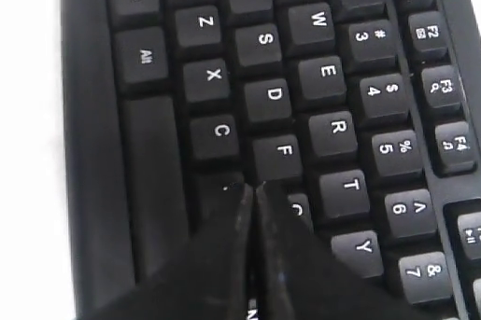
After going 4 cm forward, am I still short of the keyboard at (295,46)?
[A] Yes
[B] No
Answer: A
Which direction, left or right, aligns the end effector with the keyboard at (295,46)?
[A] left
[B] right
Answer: B
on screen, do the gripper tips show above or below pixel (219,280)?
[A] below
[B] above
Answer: B
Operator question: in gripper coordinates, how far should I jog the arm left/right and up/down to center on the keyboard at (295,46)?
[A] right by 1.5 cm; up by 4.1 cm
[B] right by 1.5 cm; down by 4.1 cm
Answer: A
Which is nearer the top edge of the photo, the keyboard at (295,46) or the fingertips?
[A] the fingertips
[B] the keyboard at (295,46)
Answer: B
